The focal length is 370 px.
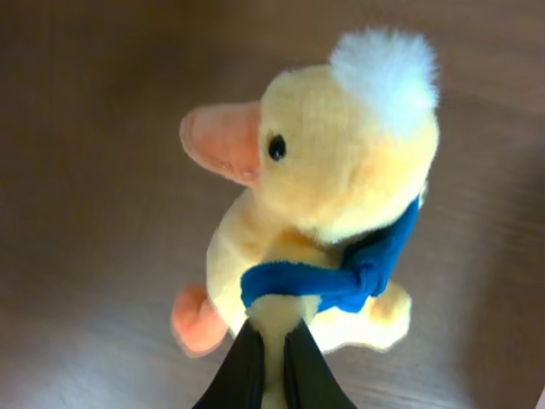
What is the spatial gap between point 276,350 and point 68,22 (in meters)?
0.353

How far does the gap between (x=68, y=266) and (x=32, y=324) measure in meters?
0.070

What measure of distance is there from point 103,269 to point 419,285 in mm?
275

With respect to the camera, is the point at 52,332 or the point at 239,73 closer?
the point at 239,73

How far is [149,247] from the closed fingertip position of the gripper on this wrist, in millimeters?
256

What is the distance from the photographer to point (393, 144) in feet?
0.332

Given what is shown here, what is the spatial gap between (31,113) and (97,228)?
11.9cm

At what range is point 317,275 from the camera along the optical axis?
9.5 centimetres

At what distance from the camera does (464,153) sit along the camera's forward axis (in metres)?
0.286

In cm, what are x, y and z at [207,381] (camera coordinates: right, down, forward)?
(-5.8, 15.8, 32.9)

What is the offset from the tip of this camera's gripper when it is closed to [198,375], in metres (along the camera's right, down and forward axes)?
(-0.067, 0.119, 0.235)

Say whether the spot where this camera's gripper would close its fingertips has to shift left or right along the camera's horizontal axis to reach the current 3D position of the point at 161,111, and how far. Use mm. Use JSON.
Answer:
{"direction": "left", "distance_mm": 95}

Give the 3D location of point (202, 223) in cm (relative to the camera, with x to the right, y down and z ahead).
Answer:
(-6.0, 1.6, 31.9)

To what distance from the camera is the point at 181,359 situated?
33.1 centimetres

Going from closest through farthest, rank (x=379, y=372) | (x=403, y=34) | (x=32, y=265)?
(x=403, y=34)
(x=379, y=372)
(x=32, y=265)

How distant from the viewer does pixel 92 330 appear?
13.37 inches

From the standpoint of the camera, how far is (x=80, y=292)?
338 mm

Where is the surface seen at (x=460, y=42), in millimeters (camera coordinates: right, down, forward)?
(145, -125, 280)

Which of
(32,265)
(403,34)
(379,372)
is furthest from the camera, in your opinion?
(32,265)

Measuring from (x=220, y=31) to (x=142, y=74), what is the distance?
76 mm

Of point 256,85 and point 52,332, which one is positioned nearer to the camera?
point 256,85

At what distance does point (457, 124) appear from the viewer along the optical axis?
285 millimetres

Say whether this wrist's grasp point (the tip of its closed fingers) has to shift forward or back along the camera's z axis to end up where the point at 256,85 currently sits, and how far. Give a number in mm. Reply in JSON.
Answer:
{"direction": "forward", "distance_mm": 208}

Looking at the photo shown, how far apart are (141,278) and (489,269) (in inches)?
11.59

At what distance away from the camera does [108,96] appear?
0.320 meters

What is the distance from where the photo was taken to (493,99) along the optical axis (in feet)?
0.920

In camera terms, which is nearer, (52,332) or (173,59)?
(173,59)
